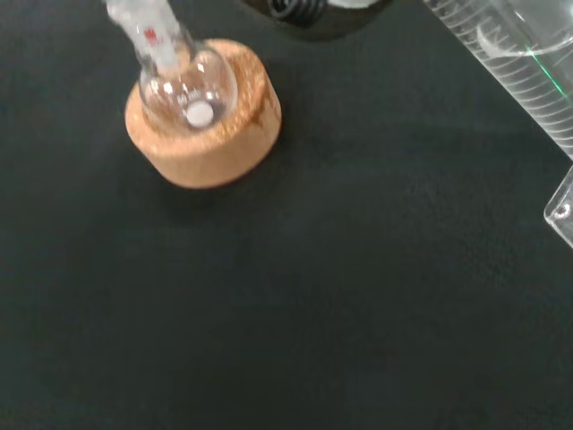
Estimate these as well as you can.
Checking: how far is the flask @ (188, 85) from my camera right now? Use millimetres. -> About 263 millimetres from the camera.
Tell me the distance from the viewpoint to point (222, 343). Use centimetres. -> About 24.4 centimetres.
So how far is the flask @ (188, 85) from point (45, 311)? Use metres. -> I get 0.134 metres.
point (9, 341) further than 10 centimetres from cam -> yep
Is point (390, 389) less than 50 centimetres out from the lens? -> yep
